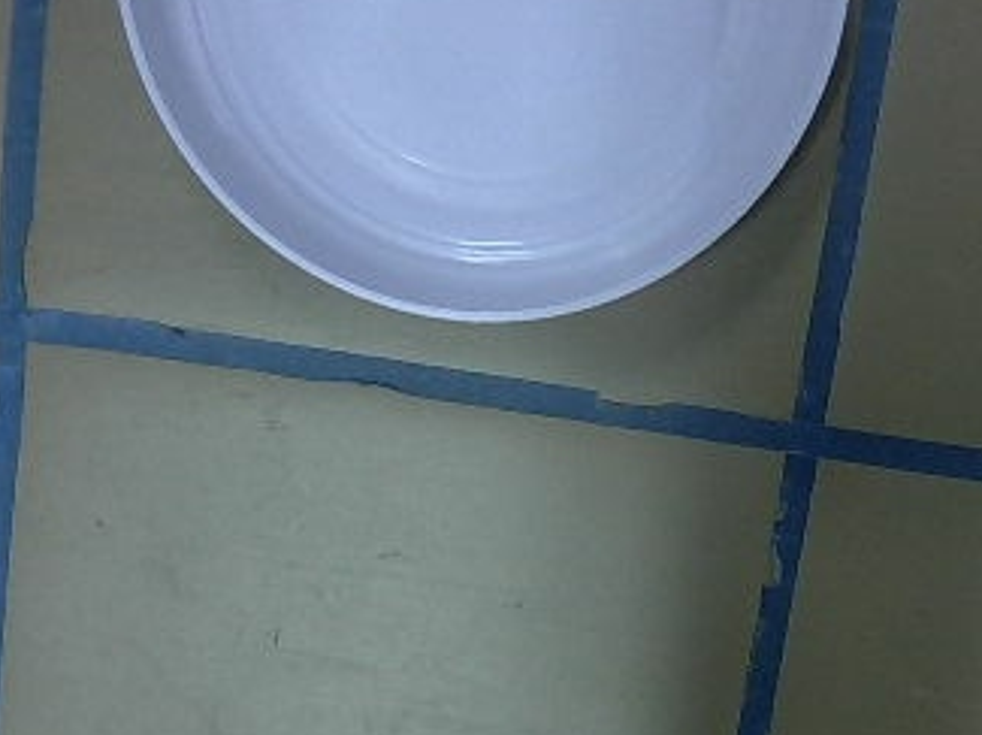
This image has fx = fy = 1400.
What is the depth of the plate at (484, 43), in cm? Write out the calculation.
Actual span: about 19.3 cm
Opposite edges: (134, 52), (835, 52)
Span in the image = 835 - 134 = 701 px
Depth = focal length * actual span / span in the image = 1400 * 19.3 / 701 = 38.5 cm
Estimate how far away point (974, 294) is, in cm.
42.0
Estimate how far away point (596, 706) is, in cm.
44.3
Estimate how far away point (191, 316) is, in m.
0.422
